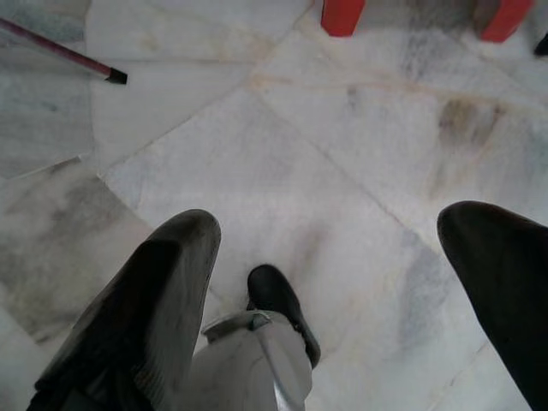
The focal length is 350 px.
Check whether the distance from the camera to the point at x=50, y=223 is below 30 cm. Answer: Nope
Measure the point at x=70, y=93 to the point at x=95, y=276, straight line. Use a full sentence. Answer: The distance separating the point at x=70, y=93 and the point at x=95, y=276 is roughly 36.5 cm.
Distance from camera: which is greater, the point at x=530, y=389 or the point at x=400, y=330? Use a full sentence. Answer: Ranking the point at x=530, y=389 and the point at x=400, y=330 by depth, the farther comes out as the point at x=400, y=330.
Depth to the point at x=70, y=93, please. Use a full sentence. Answer: The estimated depth of the point at x=70, y=93 from the camera is 68.5 cm.
What's the camera's distance to the point at x=95, y=276? Use a full sentence. Answer: Seen from the camera, the point at x=95, y=276 lies at a depth of 65.0 cm.
Tell me how far into the scene the point at x=460, y=45 sits, measured from the camera. Use a full sentence. Answer: From the lens, the point at x=460, y=45 is about 63.8 cm away.
Measure the point at x=530, y=389 to the point at x=400, y=330, straight line. Use a full sentence. Answer: In the real scene, the point at x=530, y=389 and the point at x=400, y=330 are separated by 59.3 cm, point to point.
Camera distance of the point at x=524, y=41? Use a full sentence. Answer: The point at x=524, y=41 has a depth from the camera of 62.9 cm.
